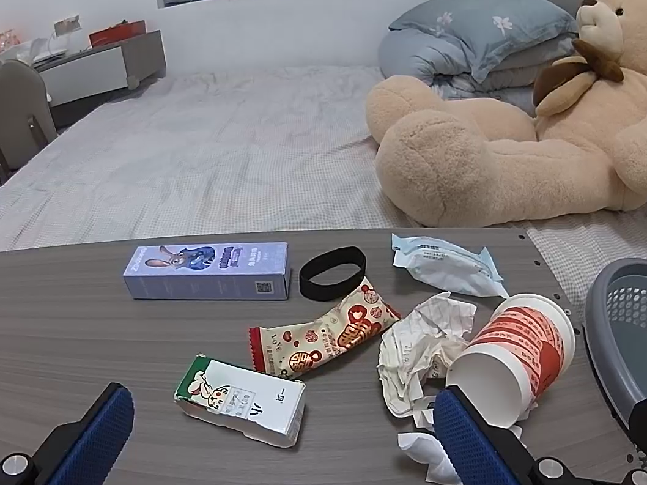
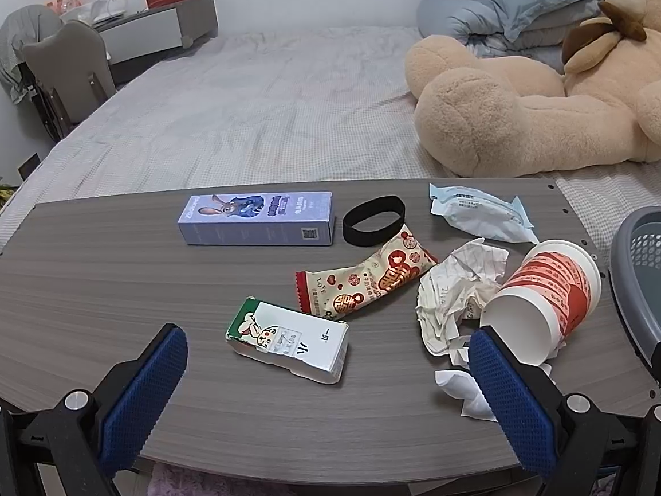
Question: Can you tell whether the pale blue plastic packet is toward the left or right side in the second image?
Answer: right

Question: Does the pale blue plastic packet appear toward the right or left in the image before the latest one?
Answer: right

